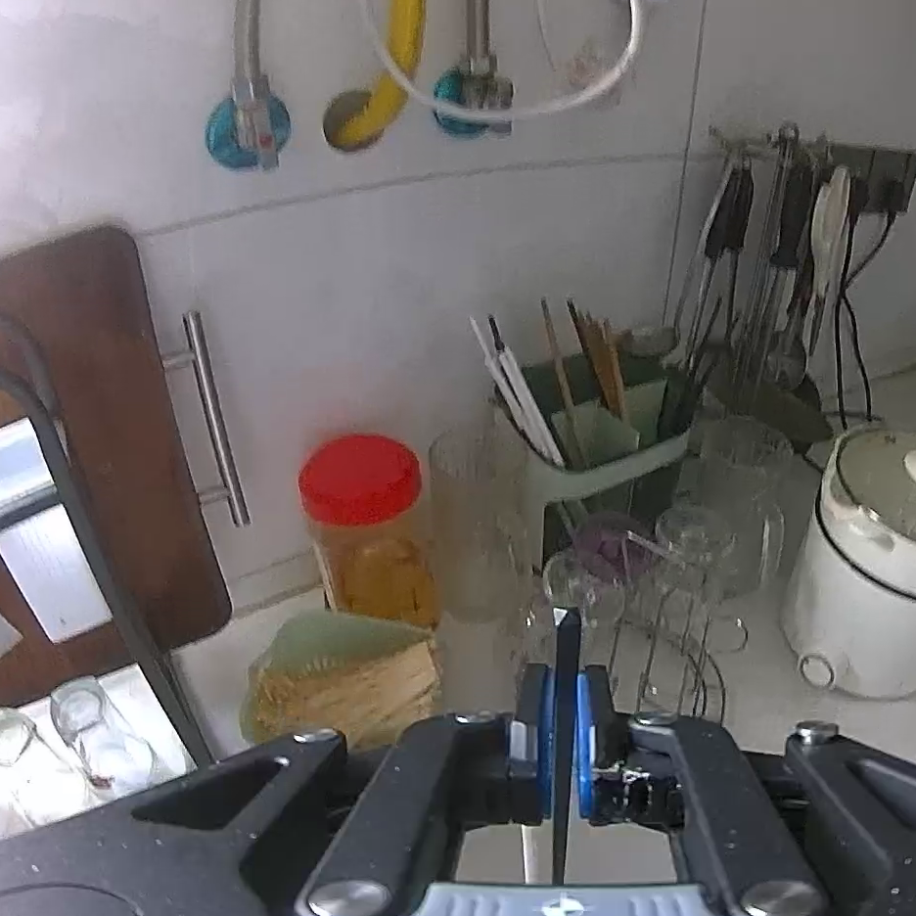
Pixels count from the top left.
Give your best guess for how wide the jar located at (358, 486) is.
8.1 centimeters
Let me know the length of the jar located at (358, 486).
14.6 centimeters
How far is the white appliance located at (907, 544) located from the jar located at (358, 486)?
39.8 centimeters
